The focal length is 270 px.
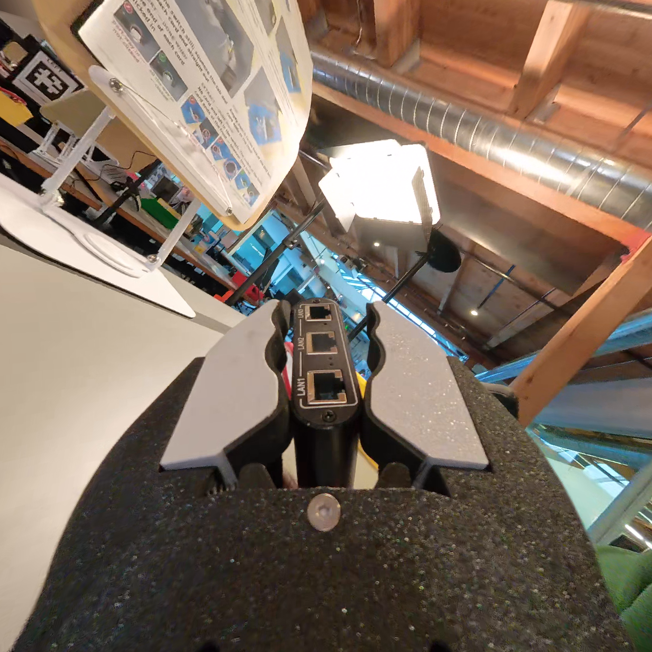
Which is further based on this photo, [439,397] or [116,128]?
[116,128]

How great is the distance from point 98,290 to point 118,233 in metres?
1.593

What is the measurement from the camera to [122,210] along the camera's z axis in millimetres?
1355

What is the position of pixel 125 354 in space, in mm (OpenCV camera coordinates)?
(-162, 23, 221)

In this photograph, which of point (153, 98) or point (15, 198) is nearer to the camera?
point (15, 198)

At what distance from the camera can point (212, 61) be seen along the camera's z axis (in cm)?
35.5

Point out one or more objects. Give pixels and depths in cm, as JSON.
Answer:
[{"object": "instruction board", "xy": [197, 106], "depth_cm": 36.4}, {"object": "black switch", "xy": [324, 367], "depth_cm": 10.0}]

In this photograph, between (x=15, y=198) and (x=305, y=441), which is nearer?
(x=305, y=441)

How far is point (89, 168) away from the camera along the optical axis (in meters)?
1.525

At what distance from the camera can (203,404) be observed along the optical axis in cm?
7.5

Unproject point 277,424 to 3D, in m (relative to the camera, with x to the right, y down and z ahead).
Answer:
(-0.013, 0.025, 0.071)

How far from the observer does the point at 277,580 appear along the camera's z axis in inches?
1.65

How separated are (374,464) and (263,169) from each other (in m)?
0.593

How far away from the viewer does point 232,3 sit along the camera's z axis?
34.8 centimetres

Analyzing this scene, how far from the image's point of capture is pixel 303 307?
130 mm

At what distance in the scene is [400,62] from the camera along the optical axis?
2.420 meters

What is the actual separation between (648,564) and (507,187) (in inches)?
102.19

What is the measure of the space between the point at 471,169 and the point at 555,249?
928 millimetres
